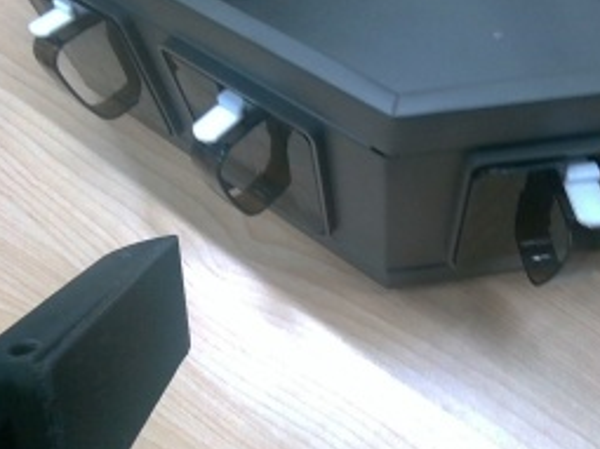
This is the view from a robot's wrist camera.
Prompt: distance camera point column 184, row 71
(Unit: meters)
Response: about 0.216 meters

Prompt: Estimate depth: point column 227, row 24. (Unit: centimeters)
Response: about 17.6 centimeters

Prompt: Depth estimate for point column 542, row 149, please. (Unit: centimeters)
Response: about 16.0 centimeters

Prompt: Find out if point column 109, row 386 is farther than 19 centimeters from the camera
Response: no

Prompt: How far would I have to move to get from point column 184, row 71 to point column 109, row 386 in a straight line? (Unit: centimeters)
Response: about 16.6 centimeters

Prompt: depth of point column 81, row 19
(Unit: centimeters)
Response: about 24.7 centimeters

